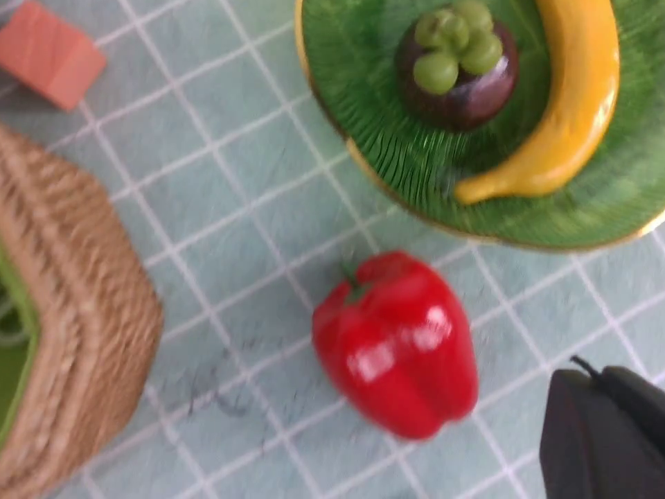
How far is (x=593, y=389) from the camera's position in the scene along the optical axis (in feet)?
0.337

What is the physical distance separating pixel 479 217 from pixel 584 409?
0.221m

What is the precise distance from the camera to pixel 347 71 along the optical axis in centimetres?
32.1

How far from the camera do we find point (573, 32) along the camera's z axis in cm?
31.8

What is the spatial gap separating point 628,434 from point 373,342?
194mm

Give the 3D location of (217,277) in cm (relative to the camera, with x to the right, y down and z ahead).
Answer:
(-6.4, 1.6, 34.9)

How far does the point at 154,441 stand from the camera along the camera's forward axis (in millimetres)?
337

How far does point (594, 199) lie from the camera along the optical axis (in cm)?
32.0

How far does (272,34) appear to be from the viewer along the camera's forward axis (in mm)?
363

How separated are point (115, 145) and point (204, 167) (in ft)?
0.165

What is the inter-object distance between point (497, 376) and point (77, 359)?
230mm

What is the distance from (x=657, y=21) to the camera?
350mm

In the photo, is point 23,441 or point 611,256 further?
point 611,256

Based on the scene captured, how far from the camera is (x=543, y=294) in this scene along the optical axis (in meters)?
0.359

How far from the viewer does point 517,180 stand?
31.8 centimetres

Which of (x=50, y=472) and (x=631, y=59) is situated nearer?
(x=50, y=472)

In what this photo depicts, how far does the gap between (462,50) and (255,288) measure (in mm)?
165

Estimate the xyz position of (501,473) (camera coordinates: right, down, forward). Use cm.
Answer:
(9.4, 12.5, 34.7)

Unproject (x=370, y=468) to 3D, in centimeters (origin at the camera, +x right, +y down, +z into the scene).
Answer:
(2.1, 12.0, 34.2)

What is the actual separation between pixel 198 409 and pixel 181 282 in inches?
2.75
